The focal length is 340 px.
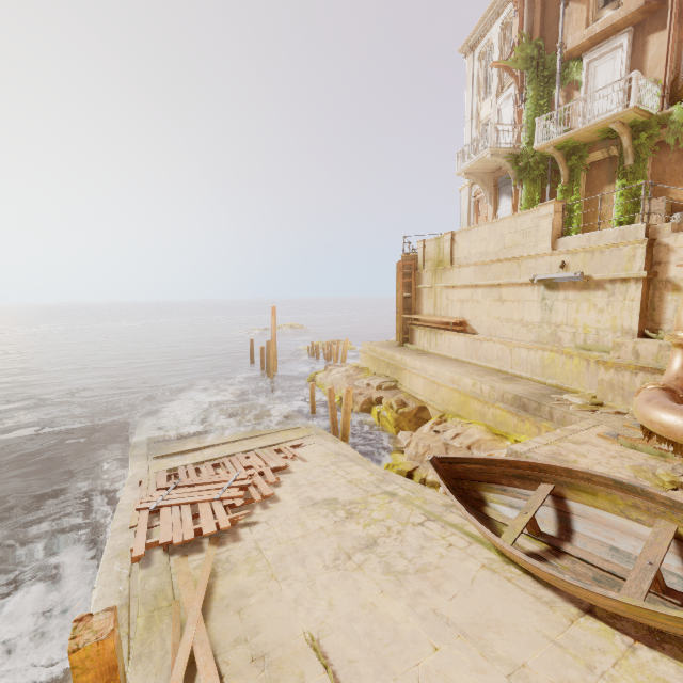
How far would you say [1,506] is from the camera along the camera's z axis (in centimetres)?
1125

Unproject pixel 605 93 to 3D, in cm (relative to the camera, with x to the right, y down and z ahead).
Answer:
(1068, -1003, 1380)

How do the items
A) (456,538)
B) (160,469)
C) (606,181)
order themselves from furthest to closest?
(606,181), (160,469), (456,538)

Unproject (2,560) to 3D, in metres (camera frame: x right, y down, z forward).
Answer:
(-8.62, 5.58, 8.69)

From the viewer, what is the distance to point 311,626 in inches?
173

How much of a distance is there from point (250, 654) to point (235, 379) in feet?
83.5

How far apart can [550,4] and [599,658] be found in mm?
23079

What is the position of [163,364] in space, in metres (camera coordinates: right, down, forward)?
(-18.41, 2.38, 35.38)

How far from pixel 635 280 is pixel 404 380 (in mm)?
9250

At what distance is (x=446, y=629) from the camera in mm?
4148

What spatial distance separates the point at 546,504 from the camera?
580 centimetres

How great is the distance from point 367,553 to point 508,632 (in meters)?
2.36

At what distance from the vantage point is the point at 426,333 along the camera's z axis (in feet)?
57.3

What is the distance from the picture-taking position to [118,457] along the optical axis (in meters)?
14.8

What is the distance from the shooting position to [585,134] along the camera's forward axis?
13.3 meters

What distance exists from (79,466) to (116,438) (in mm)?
2873

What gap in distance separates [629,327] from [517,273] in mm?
4033

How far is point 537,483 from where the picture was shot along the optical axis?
598cm

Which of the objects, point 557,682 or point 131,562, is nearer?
point 557,682

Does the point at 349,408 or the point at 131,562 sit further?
the point at 349,408

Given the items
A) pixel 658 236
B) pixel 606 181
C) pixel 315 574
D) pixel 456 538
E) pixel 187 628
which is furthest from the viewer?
pixel 606 181

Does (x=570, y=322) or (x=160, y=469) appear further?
(x=160, y=469)

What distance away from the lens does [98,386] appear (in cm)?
2681
